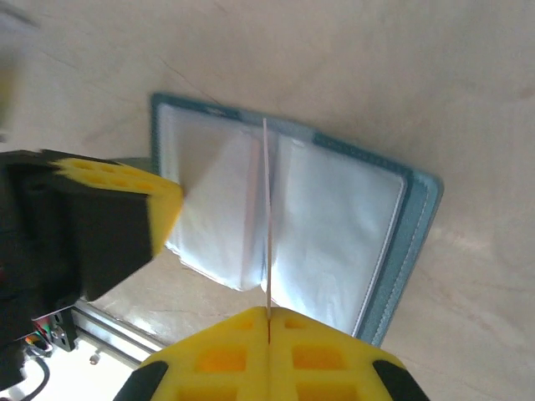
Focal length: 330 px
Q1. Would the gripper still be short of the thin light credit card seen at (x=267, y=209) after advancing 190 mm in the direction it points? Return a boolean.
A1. False

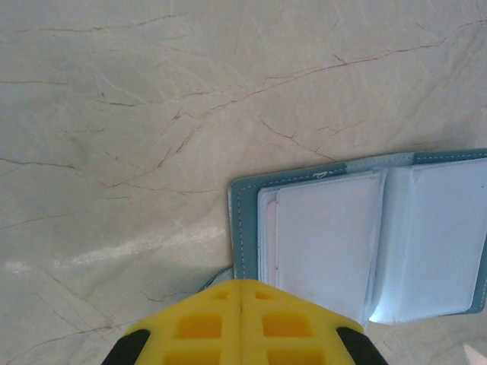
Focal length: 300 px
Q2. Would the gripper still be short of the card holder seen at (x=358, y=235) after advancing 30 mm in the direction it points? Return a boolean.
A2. True

